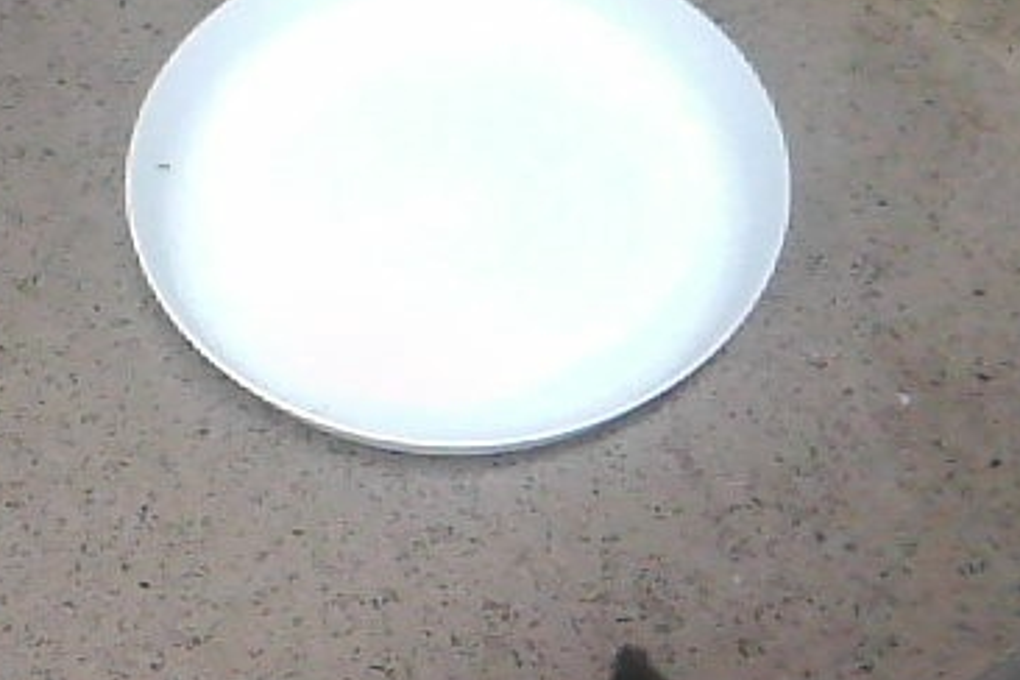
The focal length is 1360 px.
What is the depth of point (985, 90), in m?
0.411
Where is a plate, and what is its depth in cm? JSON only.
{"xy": [461, 188], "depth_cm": 39.6}
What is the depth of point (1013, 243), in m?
0.383
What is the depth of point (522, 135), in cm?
40.4
